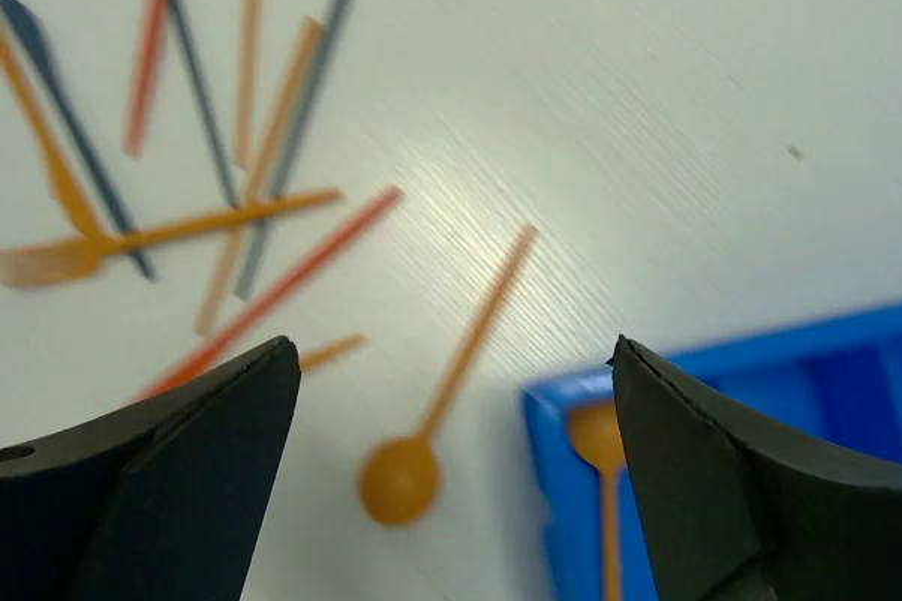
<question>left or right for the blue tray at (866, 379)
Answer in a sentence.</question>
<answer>It's right for the blue tray at (866, 379).</answer>
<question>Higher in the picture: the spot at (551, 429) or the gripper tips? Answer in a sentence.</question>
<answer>The gripper tips are higher in the picture.</answer>
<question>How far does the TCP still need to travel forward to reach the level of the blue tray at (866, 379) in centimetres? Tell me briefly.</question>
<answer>6.6 centimetres or so.</answer>
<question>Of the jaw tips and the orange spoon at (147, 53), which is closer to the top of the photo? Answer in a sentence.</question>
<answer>The orange spoon at (147, 53) is closer to the top edge than the jaw tips.</answer>
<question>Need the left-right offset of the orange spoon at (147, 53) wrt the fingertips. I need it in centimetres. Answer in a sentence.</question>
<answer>That's 18.4 centimetres to the left.</answer>
